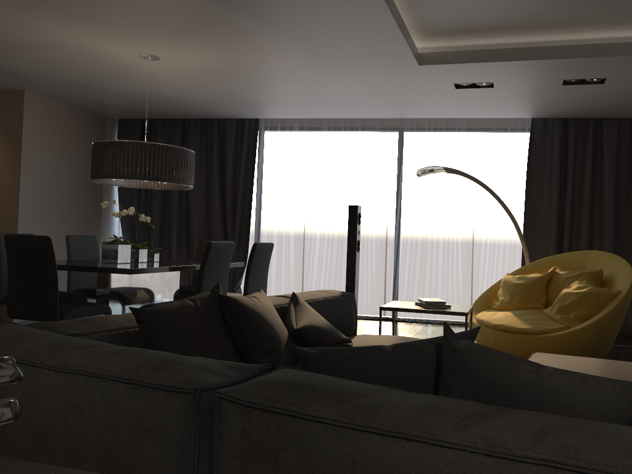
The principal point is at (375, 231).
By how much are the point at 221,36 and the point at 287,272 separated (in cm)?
370

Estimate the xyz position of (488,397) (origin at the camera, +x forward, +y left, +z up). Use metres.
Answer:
(1.19, -0.25, -0.36)

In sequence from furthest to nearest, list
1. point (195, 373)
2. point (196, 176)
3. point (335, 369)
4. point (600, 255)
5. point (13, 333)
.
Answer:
point (196, 176)
point (600, 255)
point (13, 333)
point (335, 369)
point (195, 373)

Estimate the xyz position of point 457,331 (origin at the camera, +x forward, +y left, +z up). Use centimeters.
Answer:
(630, -94, -116)

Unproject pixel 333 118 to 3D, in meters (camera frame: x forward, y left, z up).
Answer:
(7.15, 0.55, 1.49)

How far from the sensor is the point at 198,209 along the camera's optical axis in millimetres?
7206

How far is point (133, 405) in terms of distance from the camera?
122 centimetres

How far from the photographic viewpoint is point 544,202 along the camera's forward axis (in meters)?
6.37

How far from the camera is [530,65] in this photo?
4462 millimetres

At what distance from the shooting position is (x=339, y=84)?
17.0 ft

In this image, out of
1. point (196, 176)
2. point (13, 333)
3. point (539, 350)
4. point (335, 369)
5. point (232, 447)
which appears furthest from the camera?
point (196, 176)

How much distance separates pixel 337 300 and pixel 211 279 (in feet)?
3.62

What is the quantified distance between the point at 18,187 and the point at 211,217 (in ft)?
7.06

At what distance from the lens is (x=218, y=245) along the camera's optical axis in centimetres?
393

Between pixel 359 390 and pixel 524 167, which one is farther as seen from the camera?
pixel 524 167

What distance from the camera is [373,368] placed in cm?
133

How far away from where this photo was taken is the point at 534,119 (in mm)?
6411

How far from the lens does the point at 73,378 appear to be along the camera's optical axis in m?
1.31

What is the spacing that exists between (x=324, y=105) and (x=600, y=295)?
3.51 meters

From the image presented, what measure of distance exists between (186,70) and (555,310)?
3838mm

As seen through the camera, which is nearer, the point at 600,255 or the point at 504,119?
the point at 600,255

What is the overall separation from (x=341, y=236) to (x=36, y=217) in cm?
350

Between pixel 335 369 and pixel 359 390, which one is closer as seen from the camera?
pixel 359 390
